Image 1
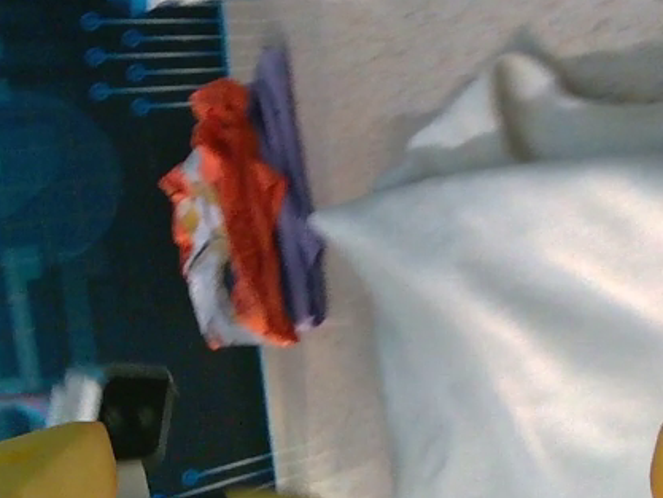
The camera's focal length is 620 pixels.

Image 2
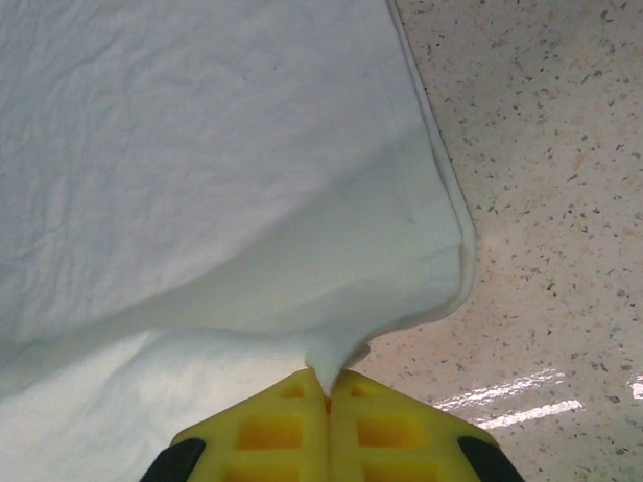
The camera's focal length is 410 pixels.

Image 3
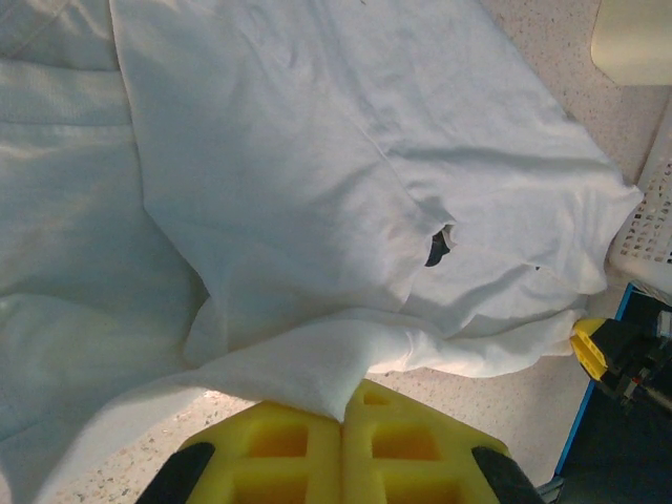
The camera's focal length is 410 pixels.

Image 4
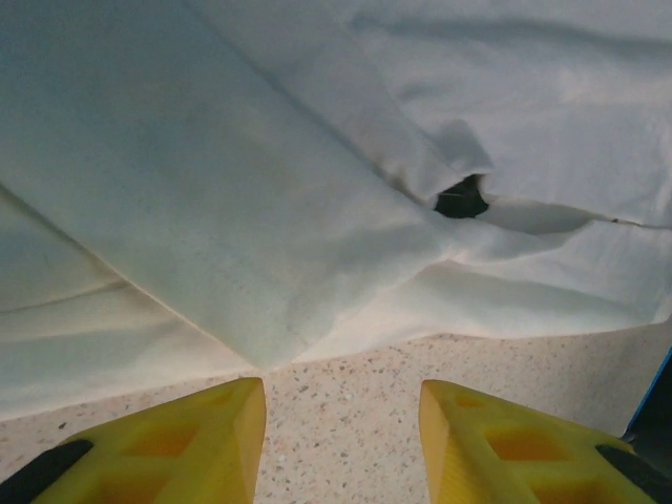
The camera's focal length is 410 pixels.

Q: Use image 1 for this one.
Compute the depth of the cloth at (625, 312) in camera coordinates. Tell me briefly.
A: Estimated at 15.2 cm.
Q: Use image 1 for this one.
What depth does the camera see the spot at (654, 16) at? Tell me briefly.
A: Roughly 15.4 cm.
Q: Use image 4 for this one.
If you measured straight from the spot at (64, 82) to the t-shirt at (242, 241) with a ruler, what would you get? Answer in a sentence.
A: I get 6.4 cm.
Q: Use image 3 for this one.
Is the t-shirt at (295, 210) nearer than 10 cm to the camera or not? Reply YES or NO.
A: NO.
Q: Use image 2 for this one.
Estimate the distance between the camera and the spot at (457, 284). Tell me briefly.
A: Maybe 21.0 cm.
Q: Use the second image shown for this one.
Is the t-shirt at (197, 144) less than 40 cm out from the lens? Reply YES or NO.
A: YES.
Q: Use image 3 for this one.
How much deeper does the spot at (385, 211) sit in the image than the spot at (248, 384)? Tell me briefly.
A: by 19.0 cm
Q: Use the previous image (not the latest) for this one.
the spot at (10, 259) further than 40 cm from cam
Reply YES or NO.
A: NO.
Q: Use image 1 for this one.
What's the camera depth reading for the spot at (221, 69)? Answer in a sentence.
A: The camera is 70.9 cm from the spot at (221, 69).
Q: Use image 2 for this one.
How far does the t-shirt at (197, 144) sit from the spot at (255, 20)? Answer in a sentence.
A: The distance is about 8.9 cm.
